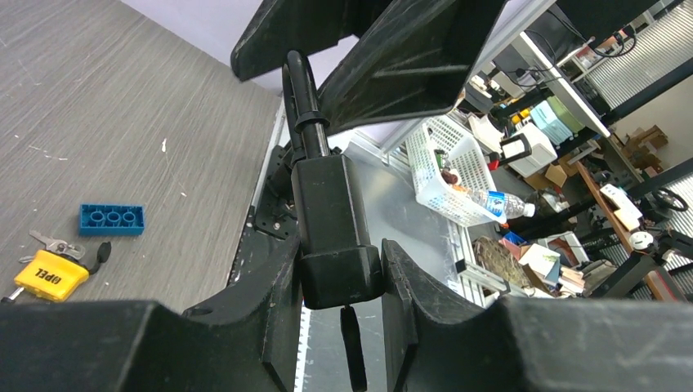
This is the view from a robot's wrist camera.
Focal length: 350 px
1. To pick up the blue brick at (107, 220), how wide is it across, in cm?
Somewhere near 3.7 centimetres.
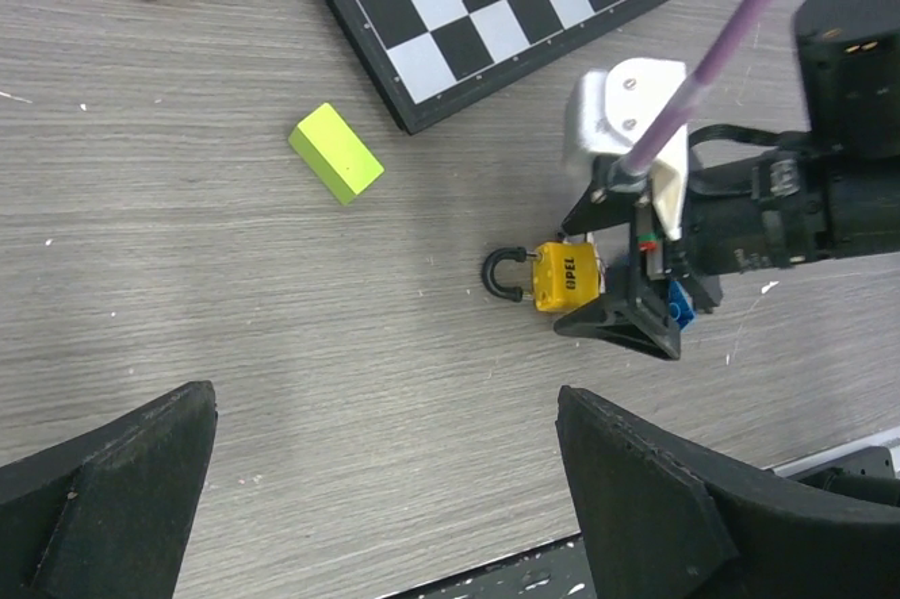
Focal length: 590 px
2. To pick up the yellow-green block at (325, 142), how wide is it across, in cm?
Somewhere near 3.1 centimetres.
